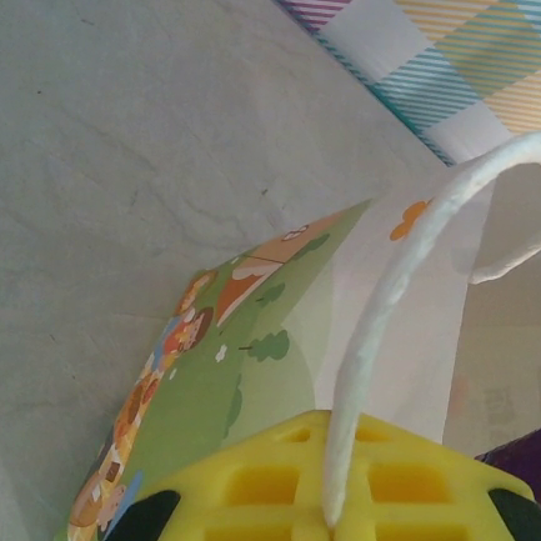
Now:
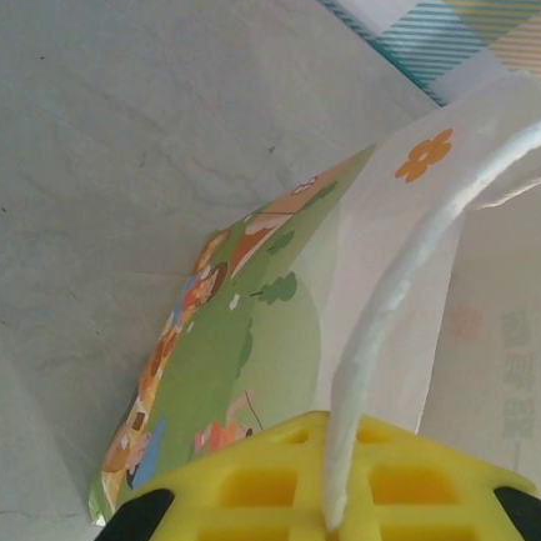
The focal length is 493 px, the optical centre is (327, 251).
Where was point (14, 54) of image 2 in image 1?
[10, 87]
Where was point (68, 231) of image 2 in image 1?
[51, 270]
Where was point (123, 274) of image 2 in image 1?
[104, 315]
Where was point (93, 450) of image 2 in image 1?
[58, 501]
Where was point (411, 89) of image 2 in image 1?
[406, 135]
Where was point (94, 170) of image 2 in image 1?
[83, 208]
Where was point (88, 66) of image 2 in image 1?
[84, 102]
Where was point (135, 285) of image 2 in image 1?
[116, 327]
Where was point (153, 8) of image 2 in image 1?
[155, 46]
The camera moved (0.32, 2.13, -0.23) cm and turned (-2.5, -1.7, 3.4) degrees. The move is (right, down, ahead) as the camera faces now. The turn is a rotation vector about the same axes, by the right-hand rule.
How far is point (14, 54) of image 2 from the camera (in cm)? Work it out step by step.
Match in image 1: (10, 87)
Lens distortion: small
Without the rotation = (10, 87) rotated by (2.5, 1.7, -3.4) degrees = (16, 85)
Parallax in y = 85 - 54 = 31 px
Pixels from centre = 85 - 251 = -166 px
Depth = (focal length * move down - pixels from centre * move ahead) / parallax = (493 * 2.13 - (-166) * (-0.23)) / 31 = (1050.09 - 38.18) / 31 = 1011.91 / 31 = 32.6 cm
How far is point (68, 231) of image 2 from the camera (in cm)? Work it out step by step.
Match in image 1: (51, 270)
Lens distortion: small
Without the rotation = (51, 270) rotated by (2.5, 1.7, -3.4) degrees = (71, 264)
Parallax in y = 264 - 231 = 33 px
Pixels from centre = 264 - 251 = 13 px
Depth = (focal length * move down - pixels from centre * move ahead) / parallax = (493 * 2.13 - 13 * (-0.23)) / 33 = (1050.09 - (-2.99)) / 33 = 1053.08 / 33 = 31.9 cm
